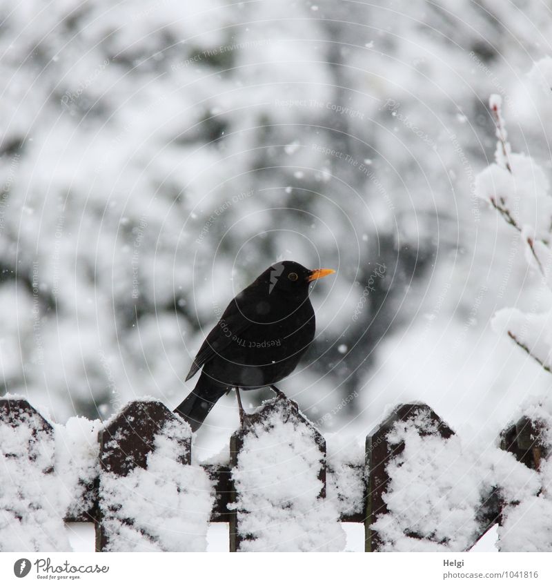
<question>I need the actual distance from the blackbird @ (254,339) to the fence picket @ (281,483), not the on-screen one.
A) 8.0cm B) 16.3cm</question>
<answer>B) 16.3cm</answer>
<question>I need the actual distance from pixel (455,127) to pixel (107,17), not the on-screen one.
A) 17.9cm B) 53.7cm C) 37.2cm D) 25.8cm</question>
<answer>B) 53.7cm</answer>
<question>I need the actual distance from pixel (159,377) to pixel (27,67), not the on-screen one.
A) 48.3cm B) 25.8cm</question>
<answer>A) 48.3cm</answer>
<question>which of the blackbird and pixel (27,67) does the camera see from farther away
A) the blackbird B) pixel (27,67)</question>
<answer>B) pixel (27,67)</answer>
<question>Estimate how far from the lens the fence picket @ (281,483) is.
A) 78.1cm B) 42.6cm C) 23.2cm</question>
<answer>A) 78.1cm</answer>
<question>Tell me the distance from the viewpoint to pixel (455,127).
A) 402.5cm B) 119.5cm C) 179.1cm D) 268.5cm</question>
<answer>B) 119.5cm</answer>
